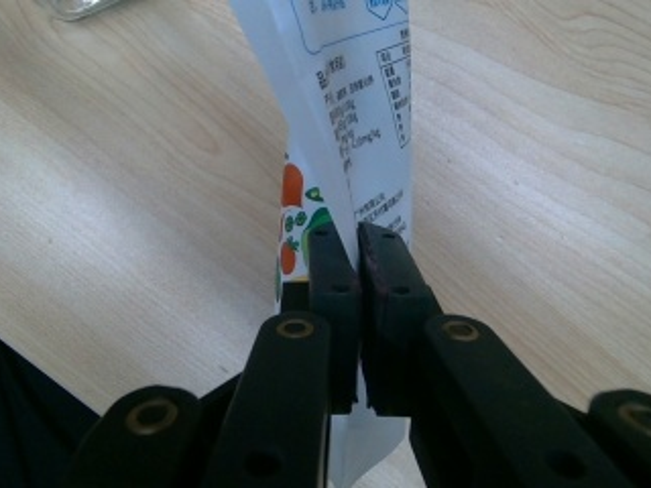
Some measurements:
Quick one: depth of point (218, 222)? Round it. 21 centimetres
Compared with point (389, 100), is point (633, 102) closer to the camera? nope
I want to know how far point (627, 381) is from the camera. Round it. 21 centimetres
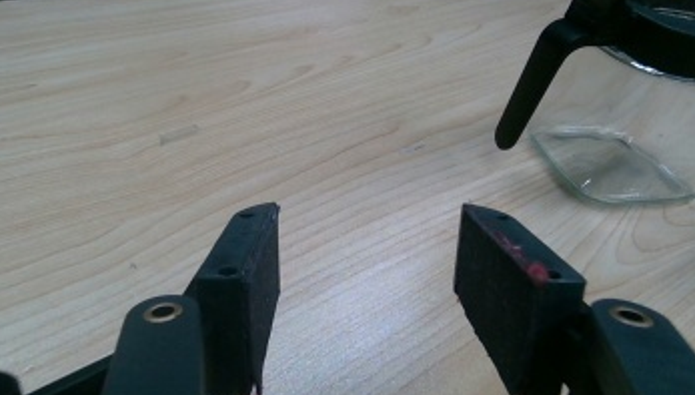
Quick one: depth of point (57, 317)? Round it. 14 centimetres
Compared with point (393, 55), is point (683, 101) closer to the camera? yep
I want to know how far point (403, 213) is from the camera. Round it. 20 centimetres
